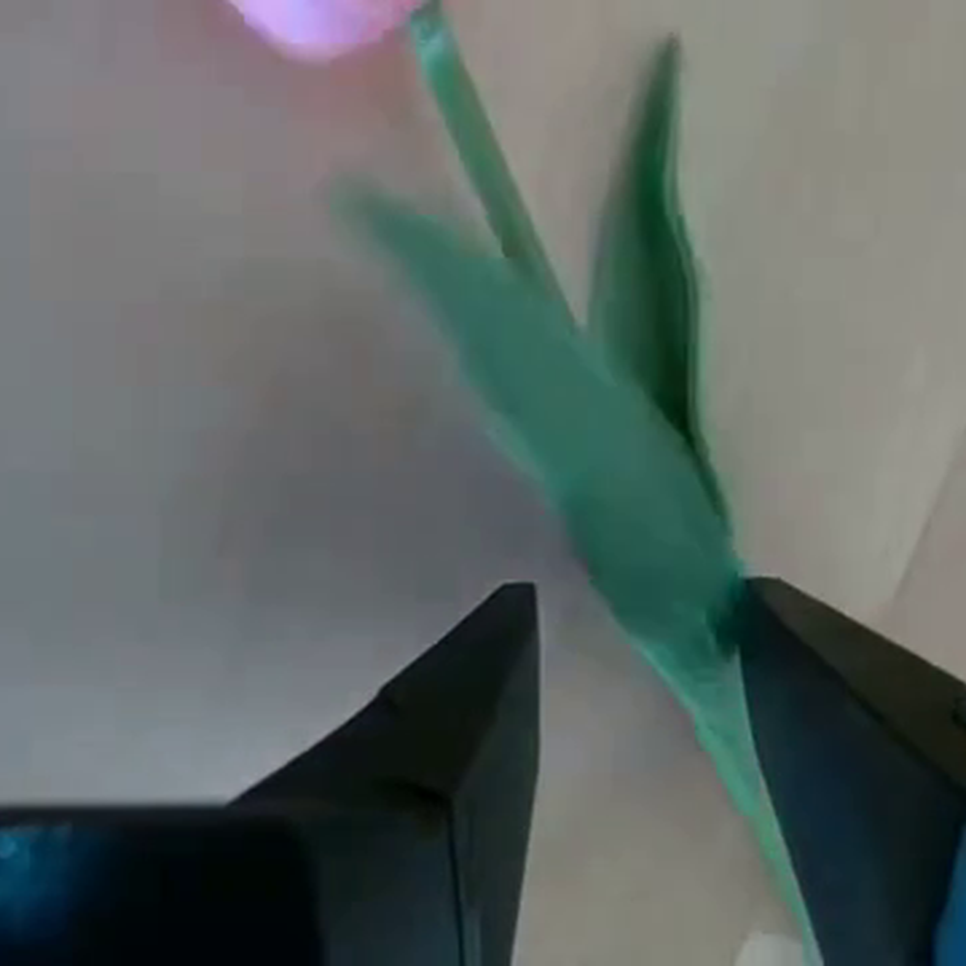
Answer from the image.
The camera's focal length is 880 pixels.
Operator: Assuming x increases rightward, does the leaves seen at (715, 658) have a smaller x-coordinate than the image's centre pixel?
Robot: No.
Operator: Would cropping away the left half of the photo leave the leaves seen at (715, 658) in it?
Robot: Yes.
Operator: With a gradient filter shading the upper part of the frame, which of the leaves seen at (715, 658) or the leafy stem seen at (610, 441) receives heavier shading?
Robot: The leafy stem.
